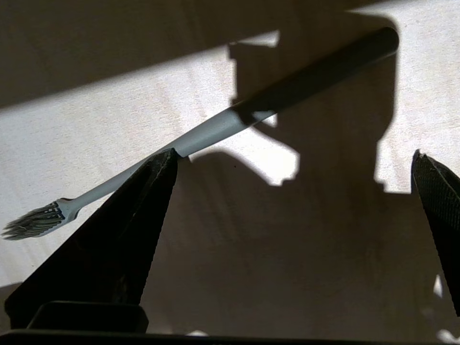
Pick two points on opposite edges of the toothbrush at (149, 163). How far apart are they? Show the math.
Real span ~ 19.9 cm
Opposite edges: (5, 239), (398, 35)
Apparent span = sqrt((398 - 5)**2 + (239 - 35)**2) = 443 px
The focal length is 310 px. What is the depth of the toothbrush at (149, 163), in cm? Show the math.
Distance = focal length * real span / apparent span = 310 * 19.9 / 443 = 13.9 cm
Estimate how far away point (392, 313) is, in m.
0.145
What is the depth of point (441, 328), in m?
0.144
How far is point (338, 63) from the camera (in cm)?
11.6
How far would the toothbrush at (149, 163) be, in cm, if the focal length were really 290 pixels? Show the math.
Distance = focal length * real span / apparent span = 290 * 19.9 / 443 = 13.0 cm
